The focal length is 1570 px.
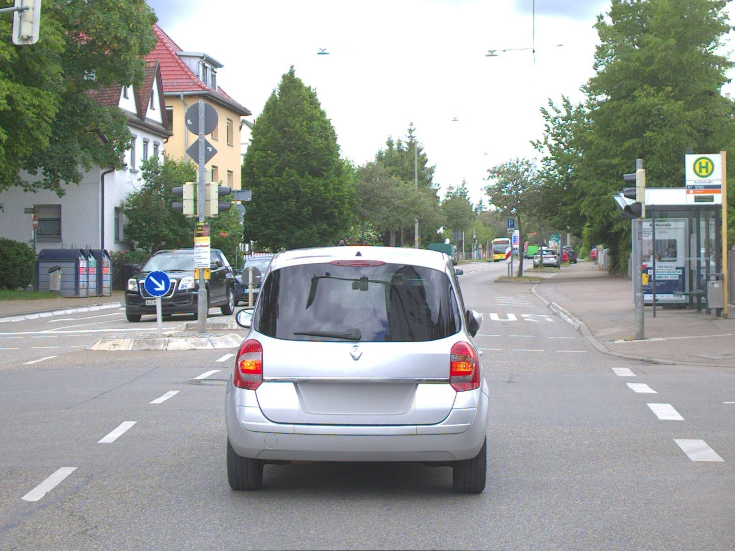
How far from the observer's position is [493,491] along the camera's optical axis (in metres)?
9.46

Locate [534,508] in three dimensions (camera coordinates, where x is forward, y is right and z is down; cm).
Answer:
(982, 104, 144)

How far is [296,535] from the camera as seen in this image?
28.7ft

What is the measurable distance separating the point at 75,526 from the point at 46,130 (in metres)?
39.9

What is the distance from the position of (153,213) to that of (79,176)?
38.6 feet

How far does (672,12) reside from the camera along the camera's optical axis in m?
69.1

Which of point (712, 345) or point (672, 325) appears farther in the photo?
point (672, 325)

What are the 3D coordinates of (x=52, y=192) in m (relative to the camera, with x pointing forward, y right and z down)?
(62.20, -12.48, -3.28)

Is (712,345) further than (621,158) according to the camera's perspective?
No

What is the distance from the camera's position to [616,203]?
6889cm

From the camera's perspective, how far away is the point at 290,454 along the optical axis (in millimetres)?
9220

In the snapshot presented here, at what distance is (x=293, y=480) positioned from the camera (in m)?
9.82

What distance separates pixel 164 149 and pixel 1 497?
5995cm

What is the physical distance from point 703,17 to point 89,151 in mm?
28747

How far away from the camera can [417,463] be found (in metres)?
9.16

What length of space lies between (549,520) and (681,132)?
192ft

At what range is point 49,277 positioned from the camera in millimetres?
55979

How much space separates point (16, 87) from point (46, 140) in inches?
171

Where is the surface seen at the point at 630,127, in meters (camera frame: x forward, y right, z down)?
(68.85, 11.49, -6.41)

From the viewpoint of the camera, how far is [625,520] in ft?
31.2

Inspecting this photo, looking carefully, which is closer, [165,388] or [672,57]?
[165,388]

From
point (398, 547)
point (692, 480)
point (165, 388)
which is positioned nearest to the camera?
point (398, 547)

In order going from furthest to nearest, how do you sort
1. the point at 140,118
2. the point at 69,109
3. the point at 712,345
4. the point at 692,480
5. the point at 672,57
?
1. the point at 672,57
2. the point at 140,118
3. the point at 69,109
4. the point at 712,345
5. the point at 692,480
